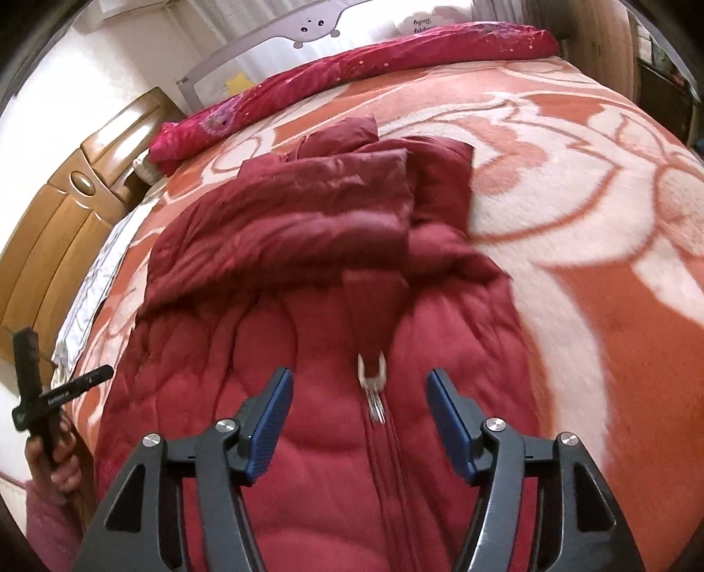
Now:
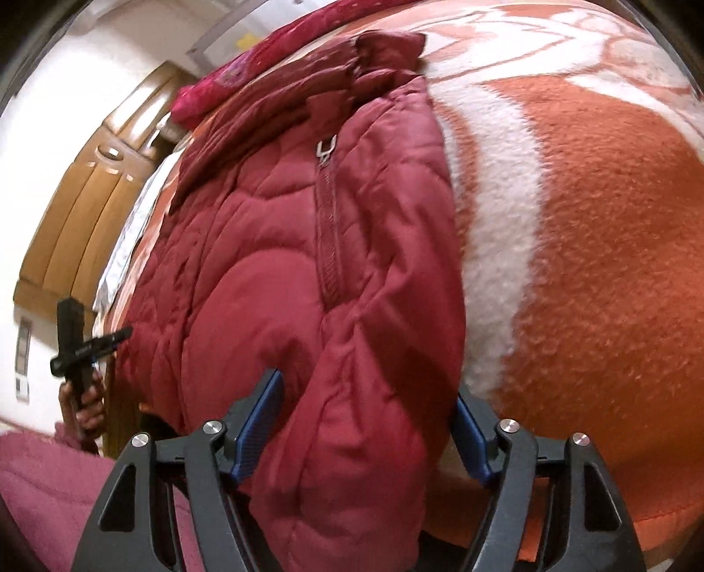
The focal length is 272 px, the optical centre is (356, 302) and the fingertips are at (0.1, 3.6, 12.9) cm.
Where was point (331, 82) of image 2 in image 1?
[381, 251]
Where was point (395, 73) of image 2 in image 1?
[470, 252]
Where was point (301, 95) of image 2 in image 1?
[330, 256]
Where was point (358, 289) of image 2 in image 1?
out of view
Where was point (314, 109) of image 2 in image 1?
[354, 296]
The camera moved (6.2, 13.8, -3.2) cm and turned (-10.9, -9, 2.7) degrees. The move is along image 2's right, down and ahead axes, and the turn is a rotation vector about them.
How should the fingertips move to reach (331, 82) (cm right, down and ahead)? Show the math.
Same point in image 1: (381, 251)
Lens distortion: too large to triangulate
Depth ≈ 19.0 cm
Right of the camera ≈ -2.3 cm
Down from the camera ≈ -20.4 cm
Offset = (right, down, depth) - fingertips = (-2.3, -20.4, 19.0) - (0.1, 3.6, 12.9) = (-2.4, -24.0, 6.1) cm
Would the fingertips close on that exact spot? no
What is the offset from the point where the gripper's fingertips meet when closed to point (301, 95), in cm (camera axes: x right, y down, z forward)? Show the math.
Same point in image 1: (330, 256)
Lens distortion: too large to triangulate
Depth ≈ 20.4 cm
Right of the camera ≈ -5.4 cm
Down from the camera ≈ -20.2 cm
Offset = (right, down, depth) - fingertips = (-5.4, -20.2, 20.4) - (0.1, 3.6, 12.9) = (-5.5, -23.8, 7.5) cm
Would the fingertips close on that exact spot? no
